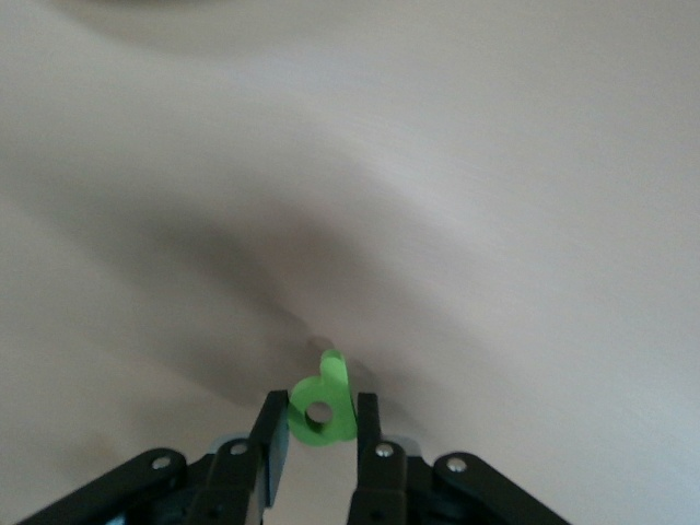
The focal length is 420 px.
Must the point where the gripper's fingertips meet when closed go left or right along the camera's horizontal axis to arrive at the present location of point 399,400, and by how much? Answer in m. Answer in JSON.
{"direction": "right", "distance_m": 0.030}

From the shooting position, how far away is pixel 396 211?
0.160 metres

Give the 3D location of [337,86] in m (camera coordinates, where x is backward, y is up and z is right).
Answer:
(-0.153, 0.064, -0.006)

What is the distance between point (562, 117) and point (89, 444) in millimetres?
225

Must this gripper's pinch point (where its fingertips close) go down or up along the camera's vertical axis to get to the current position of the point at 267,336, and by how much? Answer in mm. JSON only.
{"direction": "up", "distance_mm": 32}

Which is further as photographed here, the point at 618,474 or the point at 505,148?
the point at 618,474

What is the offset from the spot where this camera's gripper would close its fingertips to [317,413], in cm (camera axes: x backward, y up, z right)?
(0.5, 0.4, -0.2)

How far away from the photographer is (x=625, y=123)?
0.159 m

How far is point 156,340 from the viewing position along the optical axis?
163 millimetres

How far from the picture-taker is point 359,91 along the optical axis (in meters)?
0.154

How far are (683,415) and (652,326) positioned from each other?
4.2cm

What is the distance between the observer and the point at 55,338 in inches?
6.35

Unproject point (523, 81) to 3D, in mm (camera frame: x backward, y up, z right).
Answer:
(-156, 68, 63)

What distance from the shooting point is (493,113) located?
157 millimetres

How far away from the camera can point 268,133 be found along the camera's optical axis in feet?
0.507

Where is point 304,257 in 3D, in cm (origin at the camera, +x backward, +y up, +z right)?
(-16.1, 0.3, -1.8)

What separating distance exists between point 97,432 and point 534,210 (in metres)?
0.193

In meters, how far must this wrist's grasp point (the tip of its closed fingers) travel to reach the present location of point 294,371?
0.022

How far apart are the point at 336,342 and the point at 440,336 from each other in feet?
0.135

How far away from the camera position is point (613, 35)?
0.155 metres

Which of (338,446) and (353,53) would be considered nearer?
(353,53)

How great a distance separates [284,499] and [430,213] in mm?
131

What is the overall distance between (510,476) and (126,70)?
21.9 cm

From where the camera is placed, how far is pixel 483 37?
153mm

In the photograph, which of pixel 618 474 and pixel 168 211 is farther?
pixel 618 474
